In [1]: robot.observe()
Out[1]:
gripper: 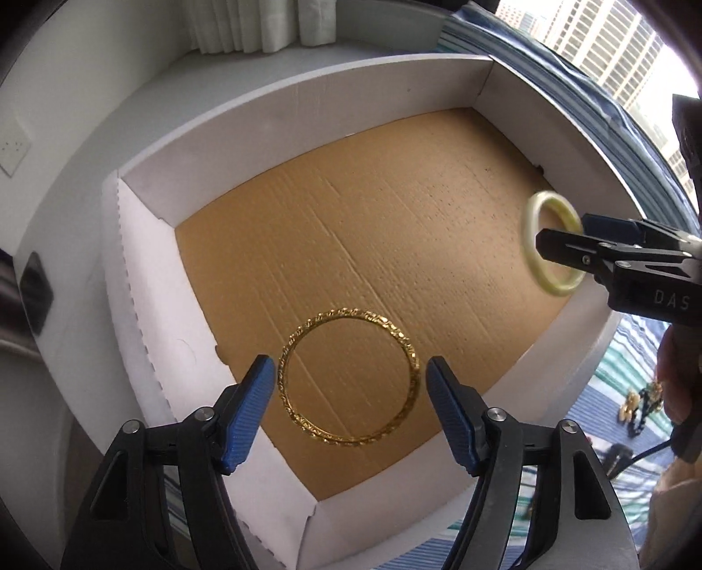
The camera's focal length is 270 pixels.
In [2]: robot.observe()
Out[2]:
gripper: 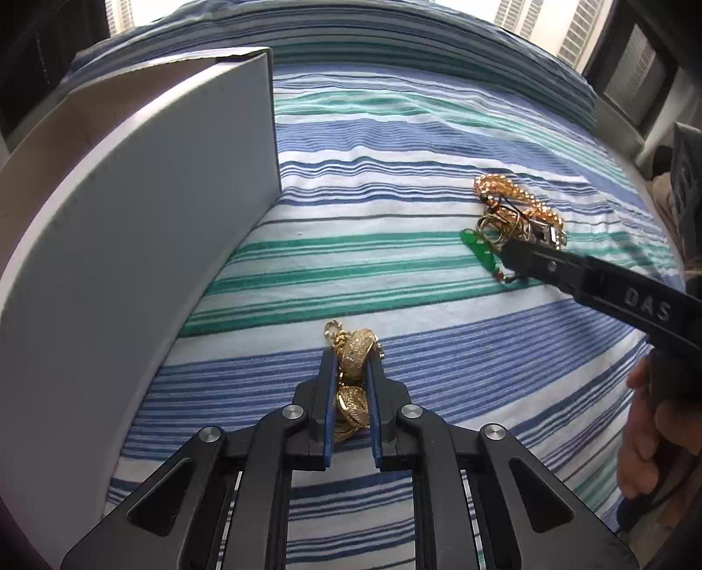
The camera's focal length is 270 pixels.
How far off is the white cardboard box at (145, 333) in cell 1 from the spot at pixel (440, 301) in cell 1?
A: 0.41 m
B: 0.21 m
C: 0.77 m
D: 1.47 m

B: 0.21 m

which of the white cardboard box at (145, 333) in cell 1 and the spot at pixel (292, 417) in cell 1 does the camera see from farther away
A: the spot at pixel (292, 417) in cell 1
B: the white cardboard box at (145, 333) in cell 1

A: the spot at pixel (292, 417) in cell 1

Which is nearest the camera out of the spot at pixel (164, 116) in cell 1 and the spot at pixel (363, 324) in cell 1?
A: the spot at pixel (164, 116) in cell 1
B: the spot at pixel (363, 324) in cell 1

B: the spot at pixel (363, 324) in cell 1

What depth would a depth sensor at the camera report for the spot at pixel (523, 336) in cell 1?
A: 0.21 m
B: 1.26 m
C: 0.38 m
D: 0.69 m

A: 0.21 m

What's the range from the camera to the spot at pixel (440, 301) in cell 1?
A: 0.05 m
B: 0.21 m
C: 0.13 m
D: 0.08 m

B: 0.21 m

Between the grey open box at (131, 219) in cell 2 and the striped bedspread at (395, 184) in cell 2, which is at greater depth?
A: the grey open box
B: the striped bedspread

B: the striped bedspread

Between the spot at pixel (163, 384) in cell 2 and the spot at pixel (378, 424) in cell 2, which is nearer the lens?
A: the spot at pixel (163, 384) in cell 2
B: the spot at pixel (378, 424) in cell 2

B: the spot at pixel (378, 424) in cell 2

